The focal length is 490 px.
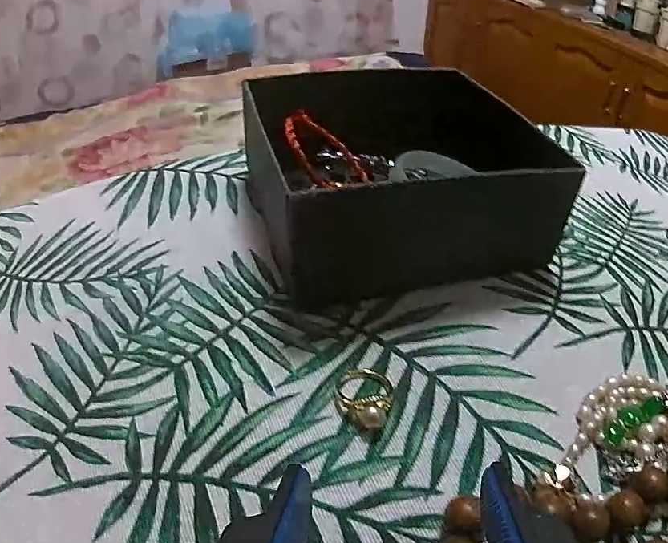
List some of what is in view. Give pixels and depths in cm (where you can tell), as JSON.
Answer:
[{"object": "cluttered wooden sideboard", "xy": [638, 71], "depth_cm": 114.1}, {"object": "floral-covered bed", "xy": [119, 143], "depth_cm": 101.4}, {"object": "black open box", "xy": [414, 224], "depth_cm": 18.3}, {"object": "red bead bracelet", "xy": [319, 143]}, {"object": "brown wooden bead bracelet", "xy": [638, 504]}, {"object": "gold ring", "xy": [363, 397]}]

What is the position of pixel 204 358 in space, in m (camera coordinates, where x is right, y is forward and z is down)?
(-0.050, 0.181, 0.032)

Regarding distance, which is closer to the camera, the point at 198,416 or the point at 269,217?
the point at 198,416

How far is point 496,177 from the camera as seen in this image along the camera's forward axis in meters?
0.18

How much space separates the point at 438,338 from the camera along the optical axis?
190 mm

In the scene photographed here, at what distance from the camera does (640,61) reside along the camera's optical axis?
1125mm

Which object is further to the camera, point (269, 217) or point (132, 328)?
point (269, 217)

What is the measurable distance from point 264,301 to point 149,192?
120 mm

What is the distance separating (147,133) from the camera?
3.441ft

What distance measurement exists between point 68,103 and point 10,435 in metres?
2.01

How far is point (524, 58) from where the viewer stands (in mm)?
1571

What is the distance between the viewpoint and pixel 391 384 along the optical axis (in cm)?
17.3

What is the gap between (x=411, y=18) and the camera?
205.5cm

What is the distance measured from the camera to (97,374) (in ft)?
0.57

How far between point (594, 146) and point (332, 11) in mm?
1866

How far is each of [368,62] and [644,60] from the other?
0.80 m

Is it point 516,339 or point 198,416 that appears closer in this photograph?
point 198,416

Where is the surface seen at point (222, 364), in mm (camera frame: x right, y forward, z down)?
(-42, 179, 34)
